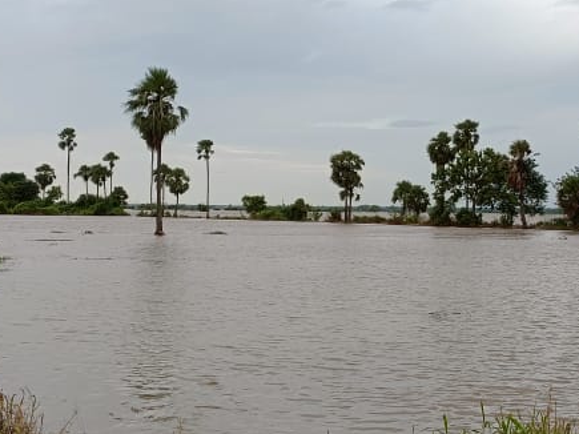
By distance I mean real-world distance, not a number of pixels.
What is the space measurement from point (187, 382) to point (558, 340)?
7405mm

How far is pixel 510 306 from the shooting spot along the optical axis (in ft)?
72.2

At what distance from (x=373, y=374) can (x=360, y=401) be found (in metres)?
1.88

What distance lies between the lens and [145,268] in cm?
3580

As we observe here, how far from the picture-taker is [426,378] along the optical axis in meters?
12.1

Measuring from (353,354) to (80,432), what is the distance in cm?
580

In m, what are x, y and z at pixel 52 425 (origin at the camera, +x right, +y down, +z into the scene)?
(-2.35, 2.12, 9.67)

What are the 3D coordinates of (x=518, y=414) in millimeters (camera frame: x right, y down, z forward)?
(2418, 2096, 9350)

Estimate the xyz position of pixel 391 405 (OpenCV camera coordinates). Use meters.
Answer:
(1.19, 2.17, 10.37)

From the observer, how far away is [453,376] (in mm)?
12362

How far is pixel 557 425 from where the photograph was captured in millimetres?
6371

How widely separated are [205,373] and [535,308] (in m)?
11.4

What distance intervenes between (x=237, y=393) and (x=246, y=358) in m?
2.75

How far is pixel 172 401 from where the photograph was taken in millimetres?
10906

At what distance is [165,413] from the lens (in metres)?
10.2

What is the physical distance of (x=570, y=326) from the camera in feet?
59.1

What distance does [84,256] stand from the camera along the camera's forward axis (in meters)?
43.1
